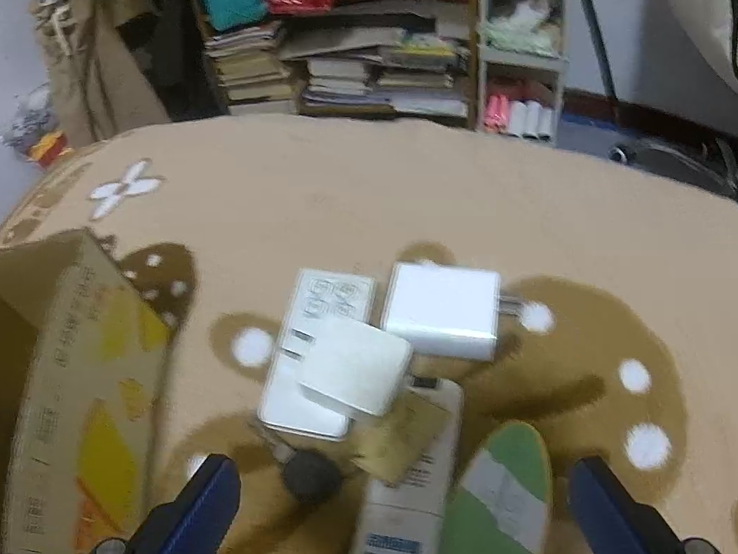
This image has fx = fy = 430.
I'd like to know the width of the white rounded adapter at pixel (354, 376). Give it in cm.

Maybe 5.2 cm.

What's the actual width across the white charger at pixel (441, 313)? Give it in cm.

6.4 cm, roughly.

Please identify which of the white tube at pixel (399, 548) and the white rack at pixel (522, 36) is nearest the camera.

The white tube is closer to the camera.

Please tell me the depth of the flat white block at pixel (301, 414) as seen from the camera. Give it in cm.

22.8 cm, roughly.

I need to know which is nearer the camera, the brown card at pixel (399, 435) or the box at pixel (56, 400).

The box, I think.

